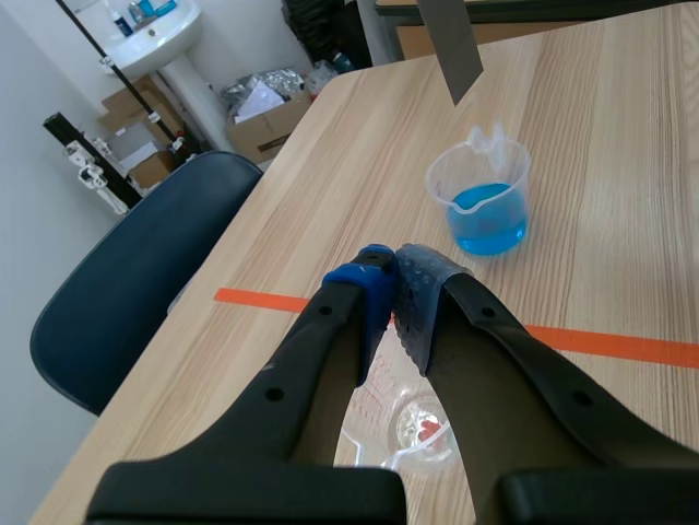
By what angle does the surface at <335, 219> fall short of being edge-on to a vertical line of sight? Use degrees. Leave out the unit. 90
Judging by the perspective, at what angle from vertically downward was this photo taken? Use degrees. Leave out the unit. 48
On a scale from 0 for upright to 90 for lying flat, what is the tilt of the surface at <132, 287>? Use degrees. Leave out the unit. 33
